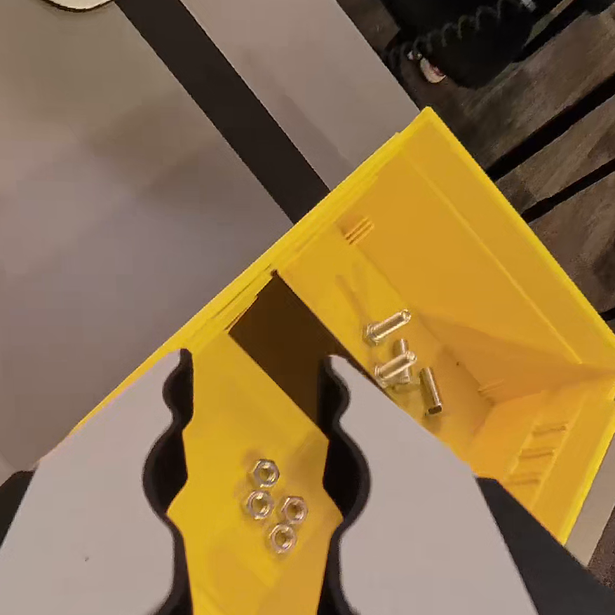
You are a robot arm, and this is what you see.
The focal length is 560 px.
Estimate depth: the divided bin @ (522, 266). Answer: 380 mm
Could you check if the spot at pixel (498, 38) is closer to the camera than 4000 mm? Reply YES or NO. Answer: YES
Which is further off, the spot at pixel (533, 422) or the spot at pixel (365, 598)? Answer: the spot at pixel (533, 422)
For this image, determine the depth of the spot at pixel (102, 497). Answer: 82 mm
